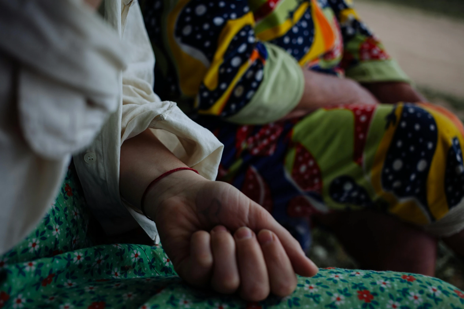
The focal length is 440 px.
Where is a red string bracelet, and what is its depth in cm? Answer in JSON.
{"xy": [156, 181], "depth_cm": 37.8}
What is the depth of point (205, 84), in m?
0.510
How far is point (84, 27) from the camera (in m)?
0.249
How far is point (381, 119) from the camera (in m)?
0.558
